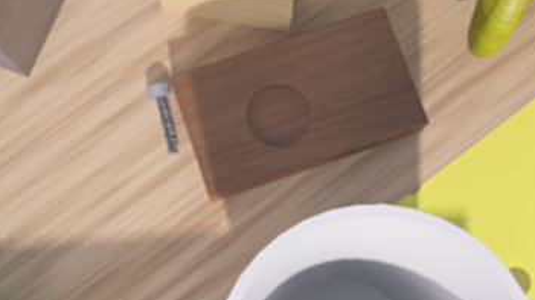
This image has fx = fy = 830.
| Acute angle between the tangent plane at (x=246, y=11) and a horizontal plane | 90 deg |
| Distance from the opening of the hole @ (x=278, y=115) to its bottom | 3mm |
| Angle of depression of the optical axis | 79 deg |
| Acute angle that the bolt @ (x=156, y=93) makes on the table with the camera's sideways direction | 75 deg |
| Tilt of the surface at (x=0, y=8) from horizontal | 90 deg |
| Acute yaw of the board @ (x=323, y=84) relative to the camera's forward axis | 67 deg |
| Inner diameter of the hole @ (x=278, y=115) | 24mm |
